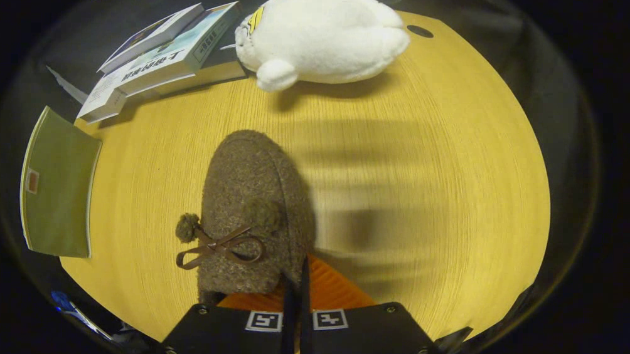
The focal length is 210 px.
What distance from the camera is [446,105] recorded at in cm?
20.3

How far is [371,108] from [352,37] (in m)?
0.10

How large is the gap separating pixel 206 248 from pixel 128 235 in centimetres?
20.2

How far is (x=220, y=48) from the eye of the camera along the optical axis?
8.17 inches

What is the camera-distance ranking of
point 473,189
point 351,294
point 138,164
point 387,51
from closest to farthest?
1. point 351,294
2. point 387,51
3. point 473,189
4. point 138,164

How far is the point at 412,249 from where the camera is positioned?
0.521 feet

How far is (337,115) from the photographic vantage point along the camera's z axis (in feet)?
0.68

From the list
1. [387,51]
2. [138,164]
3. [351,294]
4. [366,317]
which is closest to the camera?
[366,317]

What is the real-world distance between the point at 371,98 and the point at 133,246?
14.48 inches

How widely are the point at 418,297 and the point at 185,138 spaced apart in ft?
1.08

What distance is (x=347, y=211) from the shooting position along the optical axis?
175 millimetres

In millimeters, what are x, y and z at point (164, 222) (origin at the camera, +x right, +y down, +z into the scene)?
(-171, 60, 185)

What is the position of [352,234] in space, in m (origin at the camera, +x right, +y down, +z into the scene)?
(0.033, 0.056, 0.169)

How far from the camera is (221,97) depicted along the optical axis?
23.2 cm

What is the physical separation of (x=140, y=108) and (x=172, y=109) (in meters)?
0.11

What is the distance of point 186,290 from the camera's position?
158 mm

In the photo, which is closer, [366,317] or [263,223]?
[366,317]

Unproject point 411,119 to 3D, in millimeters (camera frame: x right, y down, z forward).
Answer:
(107, -71, 200)

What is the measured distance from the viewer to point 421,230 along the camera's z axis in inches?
6.42

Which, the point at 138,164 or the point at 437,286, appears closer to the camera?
the point at 437,286

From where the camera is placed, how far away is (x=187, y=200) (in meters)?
0.19

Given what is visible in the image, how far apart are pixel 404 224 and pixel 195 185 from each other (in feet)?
0.70

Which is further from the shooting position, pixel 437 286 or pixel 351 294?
pixel 437 286
